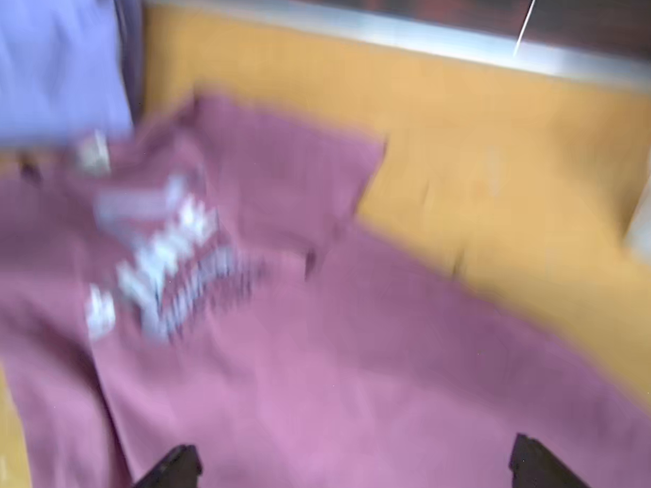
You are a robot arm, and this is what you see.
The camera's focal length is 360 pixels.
- Would cropping away the right half of this picture keep the part of the lavender t-shirt at pixel (181, 297) in view?
- Yes.
- If the robot shifts sideways to the camera's left, does it go away from or toward the lavender t-shirt at pixel (181, 297)?
- Toward.
